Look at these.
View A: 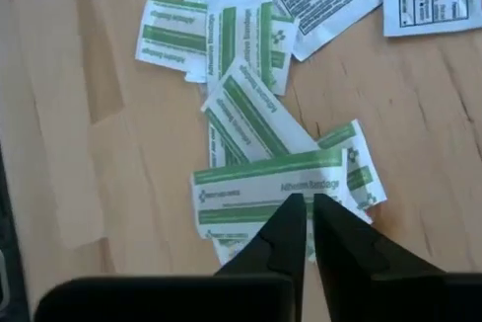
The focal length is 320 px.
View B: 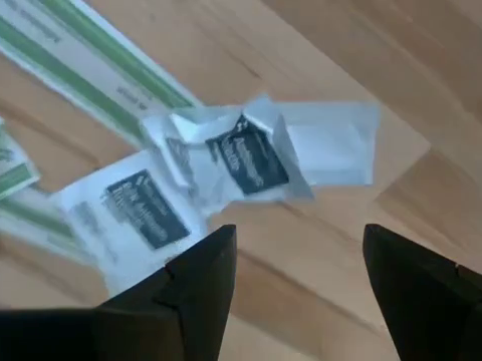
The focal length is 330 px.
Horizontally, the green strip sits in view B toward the left.
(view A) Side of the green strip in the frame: right.
